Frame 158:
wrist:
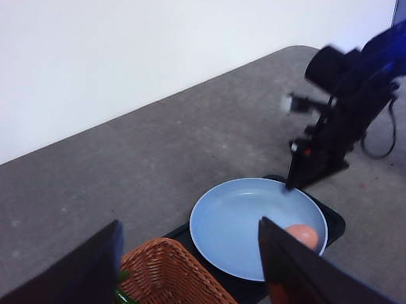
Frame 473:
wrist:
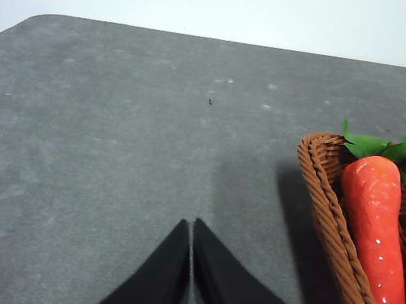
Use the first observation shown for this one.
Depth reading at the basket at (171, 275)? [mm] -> 481
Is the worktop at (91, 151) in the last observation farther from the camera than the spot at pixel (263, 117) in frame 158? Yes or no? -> No
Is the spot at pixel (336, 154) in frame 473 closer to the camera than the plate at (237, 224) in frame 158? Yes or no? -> Yes
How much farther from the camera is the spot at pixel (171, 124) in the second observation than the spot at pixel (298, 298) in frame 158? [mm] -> 328
